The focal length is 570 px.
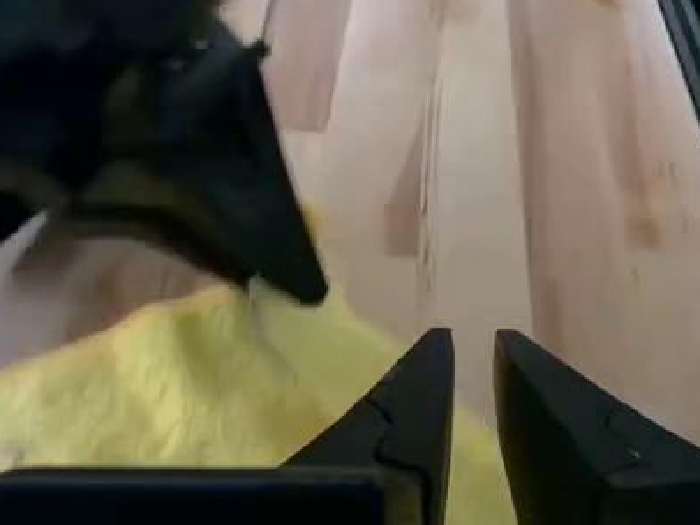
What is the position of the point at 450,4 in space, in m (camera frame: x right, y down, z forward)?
(0.057, -0.146, 0.315)

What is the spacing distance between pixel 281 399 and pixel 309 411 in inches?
0.39

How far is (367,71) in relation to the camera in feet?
0.92

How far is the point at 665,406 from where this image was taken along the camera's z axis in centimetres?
18.8

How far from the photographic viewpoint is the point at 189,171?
0.505 ft

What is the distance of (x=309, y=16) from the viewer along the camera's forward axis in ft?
1.00

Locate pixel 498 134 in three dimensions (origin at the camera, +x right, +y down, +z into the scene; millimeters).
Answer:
(69, -60, 259)

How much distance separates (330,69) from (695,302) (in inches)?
7.74

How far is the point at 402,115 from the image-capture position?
0.27 m

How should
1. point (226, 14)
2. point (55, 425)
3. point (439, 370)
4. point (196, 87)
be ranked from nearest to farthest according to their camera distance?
1. point (439, 370)
2. point (196, 87)
3. point (55, 425)
4. point (226, 14)

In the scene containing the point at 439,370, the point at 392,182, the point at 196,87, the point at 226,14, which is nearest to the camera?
the point at 439,370

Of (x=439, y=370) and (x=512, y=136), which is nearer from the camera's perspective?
(x=439, y=370)

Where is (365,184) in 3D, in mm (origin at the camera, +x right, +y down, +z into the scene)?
(7, -33, 242)

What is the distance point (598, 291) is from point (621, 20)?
192 millimetres

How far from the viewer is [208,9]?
0.13 metres

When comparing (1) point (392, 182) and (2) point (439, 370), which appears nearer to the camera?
(2) point (439, 370)

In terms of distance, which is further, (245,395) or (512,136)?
(512,136)

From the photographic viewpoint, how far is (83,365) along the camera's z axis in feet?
0.64

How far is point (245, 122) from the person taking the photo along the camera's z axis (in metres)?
0.15

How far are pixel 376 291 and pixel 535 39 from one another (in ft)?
0.60

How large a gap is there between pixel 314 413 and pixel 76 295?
0.10 metres

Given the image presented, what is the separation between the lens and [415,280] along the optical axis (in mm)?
216

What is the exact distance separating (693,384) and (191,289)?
0.608 ft
